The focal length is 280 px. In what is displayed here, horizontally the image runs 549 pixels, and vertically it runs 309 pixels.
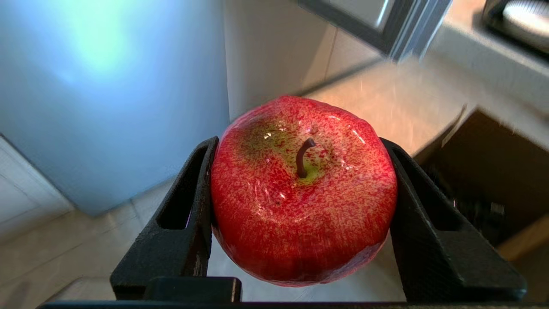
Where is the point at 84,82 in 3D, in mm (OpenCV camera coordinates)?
(-475, -178, 695)

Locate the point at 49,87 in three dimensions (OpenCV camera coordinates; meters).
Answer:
(-0.530, -0.156, 0.657)

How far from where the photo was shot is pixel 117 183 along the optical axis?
98.5 cm

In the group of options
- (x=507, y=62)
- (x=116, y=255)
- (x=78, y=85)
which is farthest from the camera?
(x=116, y=255)

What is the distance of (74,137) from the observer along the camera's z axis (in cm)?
77.4

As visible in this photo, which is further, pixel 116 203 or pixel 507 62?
pixel 116 203

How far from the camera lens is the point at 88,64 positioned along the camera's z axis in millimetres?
674

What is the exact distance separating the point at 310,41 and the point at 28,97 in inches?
39.51

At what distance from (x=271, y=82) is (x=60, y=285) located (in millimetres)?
1072

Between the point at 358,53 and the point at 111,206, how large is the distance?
4.596ft

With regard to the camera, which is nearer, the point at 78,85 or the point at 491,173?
the point at 78,85

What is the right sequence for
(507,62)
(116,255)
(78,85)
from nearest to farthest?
1. (507,62)
2. (78,85)
3. (116,255)

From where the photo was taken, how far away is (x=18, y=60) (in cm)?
58.9

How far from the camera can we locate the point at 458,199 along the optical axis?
3.623 feet

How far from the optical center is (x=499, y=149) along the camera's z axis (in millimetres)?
990

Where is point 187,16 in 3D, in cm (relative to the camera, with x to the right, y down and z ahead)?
(-23.4, -36.8, 74.8)

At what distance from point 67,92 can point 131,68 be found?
0.523ft

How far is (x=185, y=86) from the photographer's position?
88.8 cm

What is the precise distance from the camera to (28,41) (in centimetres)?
57.9

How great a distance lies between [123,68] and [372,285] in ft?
3.363

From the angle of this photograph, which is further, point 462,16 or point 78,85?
point 78,85

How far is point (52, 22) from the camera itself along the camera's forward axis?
581mm

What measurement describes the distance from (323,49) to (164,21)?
31.98 inches
